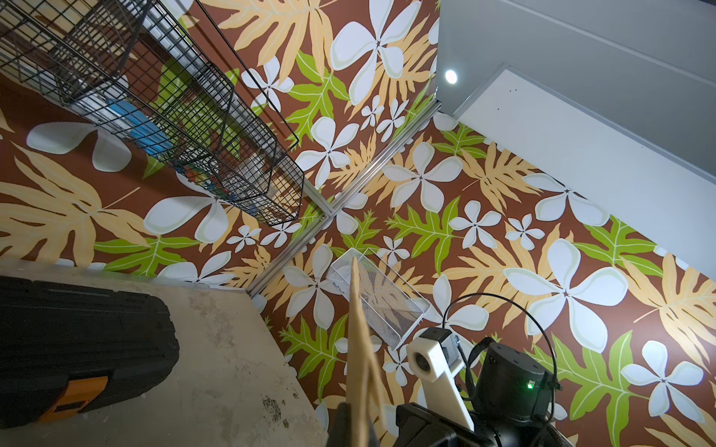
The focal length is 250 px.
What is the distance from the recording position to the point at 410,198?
2.765 ft

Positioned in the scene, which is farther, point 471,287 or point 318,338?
point 318,338

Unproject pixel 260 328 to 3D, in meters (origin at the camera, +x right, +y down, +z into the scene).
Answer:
(-0.281, 0.294, 0.734)

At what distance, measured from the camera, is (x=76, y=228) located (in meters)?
0.413

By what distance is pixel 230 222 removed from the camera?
631 millimetres

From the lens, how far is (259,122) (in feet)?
1.541

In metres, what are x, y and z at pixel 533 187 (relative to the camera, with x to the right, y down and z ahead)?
(0.525, -0.094, 0.746)

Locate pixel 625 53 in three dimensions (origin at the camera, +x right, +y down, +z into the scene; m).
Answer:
(1.385, -0.808, 1.290)

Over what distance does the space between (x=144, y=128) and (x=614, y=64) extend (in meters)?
2.066

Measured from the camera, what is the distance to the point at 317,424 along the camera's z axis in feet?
2.087

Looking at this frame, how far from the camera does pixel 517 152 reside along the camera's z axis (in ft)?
2.618

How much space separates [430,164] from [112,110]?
2.603 feet

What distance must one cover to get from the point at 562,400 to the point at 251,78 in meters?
0.927

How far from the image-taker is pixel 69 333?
0.946ft

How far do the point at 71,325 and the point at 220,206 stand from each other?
32.2 centimetres

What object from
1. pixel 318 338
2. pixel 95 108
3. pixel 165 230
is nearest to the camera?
pixel 95 108

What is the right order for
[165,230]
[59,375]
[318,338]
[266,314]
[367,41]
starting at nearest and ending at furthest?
[59,375] < [165,230] < [367,41] < [318,338] < [266,314]

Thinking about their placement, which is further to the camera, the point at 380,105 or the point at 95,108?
the point at 380,105

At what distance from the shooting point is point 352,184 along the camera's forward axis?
35.11 inches

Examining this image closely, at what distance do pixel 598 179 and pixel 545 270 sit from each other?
0.993ft

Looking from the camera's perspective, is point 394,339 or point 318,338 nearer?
point 394,339

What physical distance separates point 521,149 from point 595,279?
39.8 cm

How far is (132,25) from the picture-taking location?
1.013 feet
